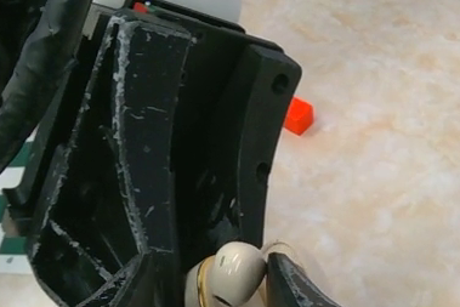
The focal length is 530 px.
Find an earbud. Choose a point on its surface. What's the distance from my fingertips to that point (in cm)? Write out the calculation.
Where the fingertips would meet: at (210, 265), depth ≈ 14.9 cm
Earbud: at (237, 268), depth ≈ 14.6 cm
Forward = object depth − fingertip depth = 14.6 − 14.9 = -0.3 cm
Right of the fingertips ≈ 0.7 cm
Down from the fingertips ≈ 0.1 cm
Straight-line distance = √(forward² + right² + down²) = √((-0.3)² + 0.7² + 0.1²) = 0.8 cm
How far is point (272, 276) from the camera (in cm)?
12.9
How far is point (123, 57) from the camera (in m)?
0.15
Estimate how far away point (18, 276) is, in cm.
51.4
